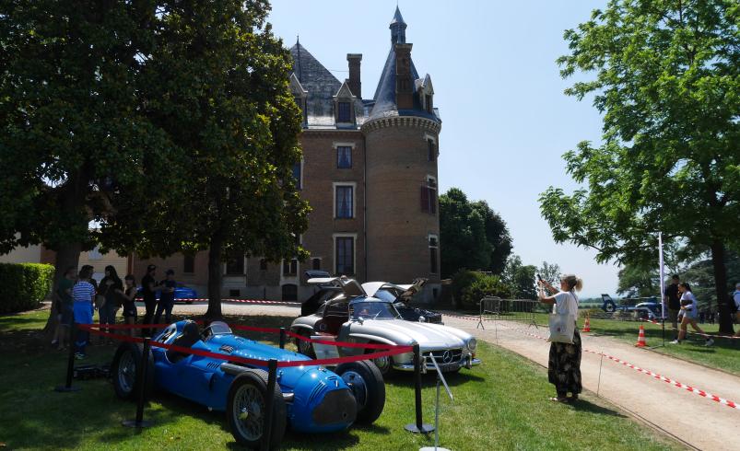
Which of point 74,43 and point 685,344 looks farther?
point 685,344

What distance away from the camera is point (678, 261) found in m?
23.7

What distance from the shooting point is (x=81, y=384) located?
330 inches

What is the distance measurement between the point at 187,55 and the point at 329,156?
68.6 ft

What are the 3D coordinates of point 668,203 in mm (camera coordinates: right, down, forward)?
(10930, -793, 18797)

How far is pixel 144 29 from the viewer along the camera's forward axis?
13367mm

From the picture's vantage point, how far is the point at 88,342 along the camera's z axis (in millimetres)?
11312

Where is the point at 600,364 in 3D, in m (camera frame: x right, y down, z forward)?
(4.84, 2.91, 10.79)

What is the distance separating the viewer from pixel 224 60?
14891mm

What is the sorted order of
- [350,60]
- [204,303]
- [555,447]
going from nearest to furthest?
[555,447] < [204,303] < [350,60]

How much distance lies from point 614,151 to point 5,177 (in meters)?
21.6

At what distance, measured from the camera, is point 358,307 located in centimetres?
1050

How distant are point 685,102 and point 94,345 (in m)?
20.0

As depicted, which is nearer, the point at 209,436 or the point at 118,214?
the point at 209,436

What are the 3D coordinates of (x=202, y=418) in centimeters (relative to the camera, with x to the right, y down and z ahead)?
(-214, 246, 654)

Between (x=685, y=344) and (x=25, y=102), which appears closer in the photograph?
(x=25, y=102)

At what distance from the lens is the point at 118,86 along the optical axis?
12461 mm

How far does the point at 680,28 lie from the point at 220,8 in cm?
1718

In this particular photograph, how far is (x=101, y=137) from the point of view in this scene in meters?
11.9

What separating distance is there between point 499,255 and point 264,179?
42459 millimetres

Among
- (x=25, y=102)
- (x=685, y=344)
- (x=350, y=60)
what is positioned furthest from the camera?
(x=350, y=60)

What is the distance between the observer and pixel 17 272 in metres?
21.1

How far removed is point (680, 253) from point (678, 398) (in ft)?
56.9
